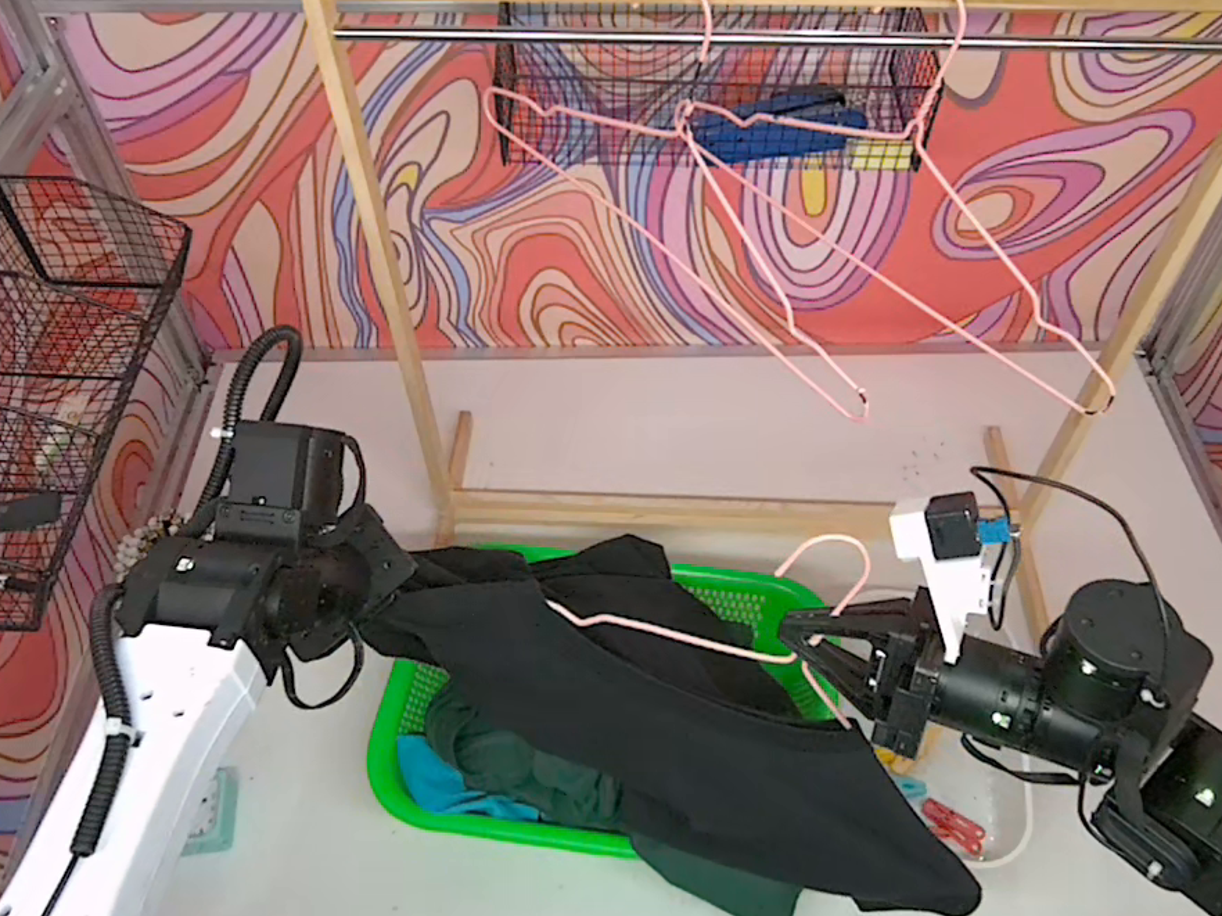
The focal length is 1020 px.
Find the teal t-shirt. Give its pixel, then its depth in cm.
(439, 786), 80.0 cm
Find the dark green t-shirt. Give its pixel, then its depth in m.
(486, 761), 0.779 m
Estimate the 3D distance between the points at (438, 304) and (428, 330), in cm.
4.0
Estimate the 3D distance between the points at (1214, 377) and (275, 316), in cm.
111.3
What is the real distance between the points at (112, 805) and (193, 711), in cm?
5.1
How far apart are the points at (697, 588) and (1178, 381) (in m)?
0.738
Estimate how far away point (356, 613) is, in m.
0.686
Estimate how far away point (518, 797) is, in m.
0.797
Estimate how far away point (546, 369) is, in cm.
126.7
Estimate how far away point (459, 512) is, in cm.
106.1
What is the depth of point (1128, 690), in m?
0.512
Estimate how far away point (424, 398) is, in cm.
91.6
